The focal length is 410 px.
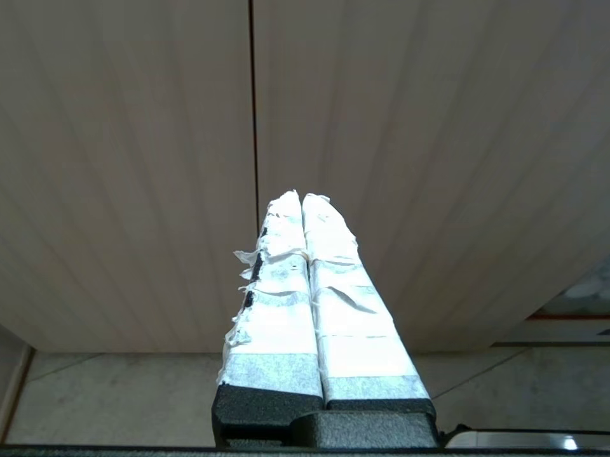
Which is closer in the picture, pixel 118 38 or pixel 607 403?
pixel 118 38

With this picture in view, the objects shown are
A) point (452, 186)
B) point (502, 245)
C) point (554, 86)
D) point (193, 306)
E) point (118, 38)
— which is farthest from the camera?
point (193, 306)

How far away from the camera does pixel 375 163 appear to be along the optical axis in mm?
359

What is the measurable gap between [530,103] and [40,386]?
902 mm

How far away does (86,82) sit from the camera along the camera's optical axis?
0.273 m

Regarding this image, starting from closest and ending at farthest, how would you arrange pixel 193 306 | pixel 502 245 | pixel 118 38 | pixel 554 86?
pixel 118 38
pixel 554 86
pixel 502 245
pixel 193 306

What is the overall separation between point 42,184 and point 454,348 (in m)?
0.744

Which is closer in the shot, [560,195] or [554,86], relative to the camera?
[554,86]

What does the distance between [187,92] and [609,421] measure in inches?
37.64

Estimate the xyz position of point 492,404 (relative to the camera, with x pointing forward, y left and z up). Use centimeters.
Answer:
(81.6, -35.5, -33.8)

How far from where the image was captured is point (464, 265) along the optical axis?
0.526 metres

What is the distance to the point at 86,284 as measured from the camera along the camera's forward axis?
51.6 centimetres

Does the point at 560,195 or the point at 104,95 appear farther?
the point at 560,195

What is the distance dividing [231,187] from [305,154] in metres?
0.076

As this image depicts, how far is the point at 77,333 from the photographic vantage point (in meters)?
0.666

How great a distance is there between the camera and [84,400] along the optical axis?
748mm

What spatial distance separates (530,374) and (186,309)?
2.284 feet

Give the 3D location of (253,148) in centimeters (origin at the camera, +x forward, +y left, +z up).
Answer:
(33.2, 4.2, 6.5)

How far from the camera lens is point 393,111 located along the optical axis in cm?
31.3

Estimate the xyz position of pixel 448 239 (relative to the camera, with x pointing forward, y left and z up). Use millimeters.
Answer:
(473, -158, -13)

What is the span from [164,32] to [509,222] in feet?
1.241

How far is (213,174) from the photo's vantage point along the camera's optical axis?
35.5 cm

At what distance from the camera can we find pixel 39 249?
44.5cm
